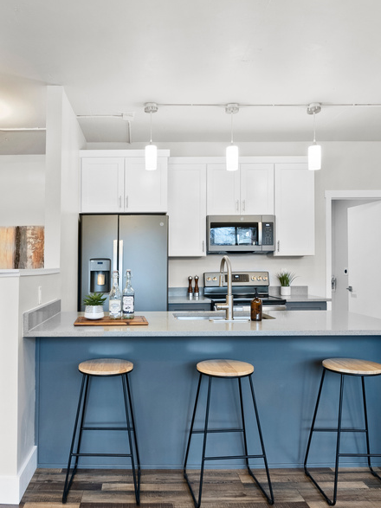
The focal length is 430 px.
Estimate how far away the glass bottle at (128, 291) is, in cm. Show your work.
Opposite edges: (129, 269), (128, 319)
Physical size ≈ 32.7 cm
Size in the image = √((129 - 128)² + (319 - 269)²) = 50 px
Depth = focal length · physical size / size in the image = 430 · 32.7 / 50 = 281.2 cm
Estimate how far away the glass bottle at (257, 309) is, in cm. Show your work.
Opposite edges: (256, 295), (256, 321)
Physical size ≈ 16.1 cm
Size in the image = 321 - 295 = 26 px
Depth = focal length · physical size / size in the image = 430 · 16.1 / 26 = 266.3 cm
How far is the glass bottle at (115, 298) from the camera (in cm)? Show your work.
Opposite edges: (115, 270), (115, 319)
Physical size ≈ 31.4 cm
Size in the image = 319 - 270 = 49 px
Depth = focal length · physical size / size in the image = 430 · 31.4 / 49 = 275.6 cm
